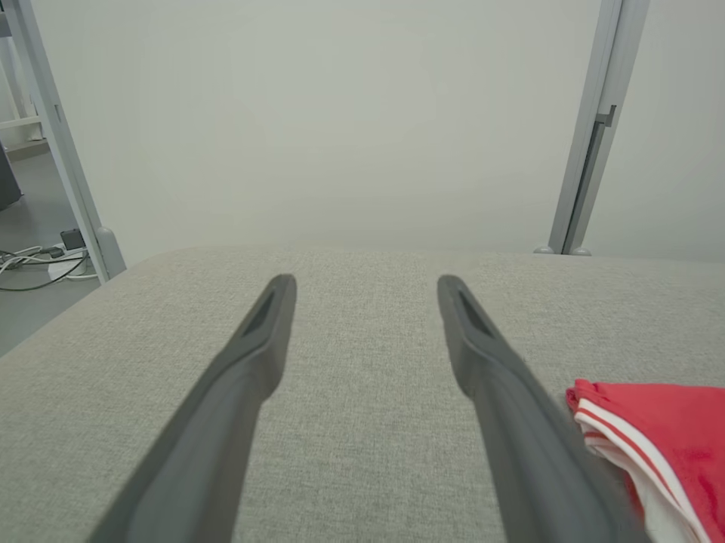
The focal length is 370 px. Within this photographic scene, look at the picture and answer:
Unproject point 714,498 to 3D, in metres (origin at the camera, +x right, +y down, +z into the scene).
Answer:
(0.156, 0.101, 0.152)

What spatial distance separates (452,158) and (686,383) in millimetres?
519

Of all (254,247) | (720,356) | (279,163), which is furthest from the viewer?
(279,163)

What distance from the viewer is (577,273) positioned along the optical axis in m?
0.377

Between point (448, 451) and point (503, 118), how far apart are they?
58.5cm

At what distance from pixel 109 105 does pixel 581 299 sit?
2.955 feet

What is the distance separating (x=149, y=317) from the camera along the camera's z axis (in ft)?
1.135

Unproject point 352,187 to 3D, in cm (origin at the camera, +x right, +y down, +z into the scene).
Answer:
(-1.9, -16.9, 73.1)

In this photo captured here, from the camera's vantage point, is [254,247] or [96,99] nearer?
[254,247]

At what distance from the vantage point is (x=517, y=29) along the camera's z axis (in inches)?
21.70

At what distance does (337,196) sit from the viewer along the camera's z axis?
745mm

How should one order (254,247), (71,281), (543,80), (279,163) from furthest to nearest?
(71,281)
(279,163)
(543,80)
(254,247)

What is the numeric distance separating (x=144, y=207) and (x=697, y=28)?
1088 mm

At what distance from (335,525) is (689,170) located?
78.4 cm

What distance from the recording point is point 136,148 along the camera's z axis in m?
0.781

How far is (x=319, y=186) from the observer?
0.742 meters

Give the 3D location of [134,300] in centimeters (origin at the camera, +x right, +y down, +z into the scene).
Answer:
(-23.1, 2.9, 38.1)

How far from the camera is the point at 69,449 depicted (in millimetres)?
224

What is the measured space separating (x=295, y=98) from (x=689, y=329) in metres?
0.657

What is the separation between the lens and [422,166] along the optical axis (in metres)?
0.683

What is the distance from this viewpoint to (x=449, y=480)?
193 mm

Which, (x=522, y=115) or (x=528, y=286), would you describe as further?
(x=522, y=115)
